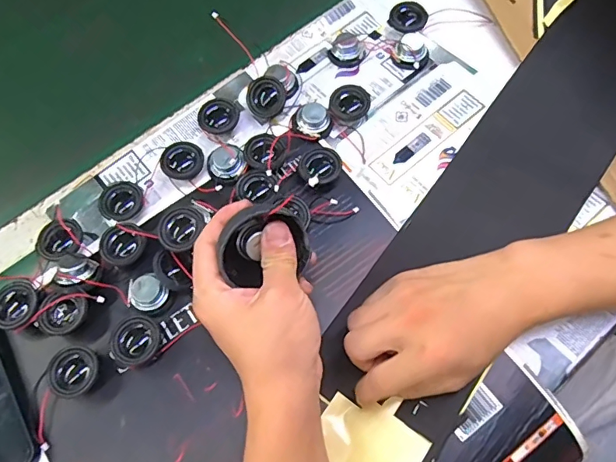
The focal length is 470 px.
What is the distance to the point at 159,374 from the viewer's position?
35.1 cm

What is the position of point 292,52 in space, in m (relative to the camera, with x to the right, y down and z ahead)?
(-0.016, -0.175, 0.459)

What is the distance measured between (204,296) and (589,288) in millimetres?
247

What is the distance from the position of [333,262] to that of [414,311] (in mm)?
94

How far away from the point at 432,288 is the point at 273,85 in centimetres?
22.7

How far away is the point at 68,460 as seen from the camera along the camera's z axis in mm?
328

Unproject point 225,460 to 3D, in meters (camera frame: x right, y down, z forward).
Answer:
(-0.056, 0.158, 0.321)

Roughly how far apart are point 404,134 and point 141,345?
282 mm

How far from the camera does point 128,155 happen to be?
16.55 inches

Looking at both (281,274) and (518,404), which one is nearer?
(281,274)

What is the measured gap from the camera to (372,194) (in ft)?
1.314

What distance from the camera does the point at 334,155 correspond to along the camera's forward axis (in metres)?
0.397

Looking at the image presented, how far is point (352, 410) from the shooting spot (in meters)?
0.331

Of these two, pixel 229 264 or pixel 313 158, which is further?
pixel 313 158

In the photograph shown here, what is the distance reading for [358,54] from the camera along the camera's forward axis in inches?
17.51

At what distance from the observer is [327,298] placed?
14.12 inches

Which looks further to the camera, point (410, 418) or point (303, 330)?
point (410, 418)

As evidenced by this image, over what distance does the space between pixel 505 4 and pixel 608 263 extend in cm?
29.2

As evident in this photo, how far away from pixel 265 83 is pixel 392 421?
0.970 ft

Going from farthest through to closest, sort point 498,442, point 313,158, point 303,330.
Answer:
point 313,158
point 498,442
point 303,330

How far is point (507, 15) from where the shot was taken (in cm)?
45.9

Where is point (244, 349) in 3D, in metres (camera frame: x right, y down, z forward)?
(-0.038, 0.072, 0.283)

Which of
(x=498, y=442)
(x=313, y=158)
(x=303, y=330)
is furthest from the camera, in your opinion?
(x=313, y=158)
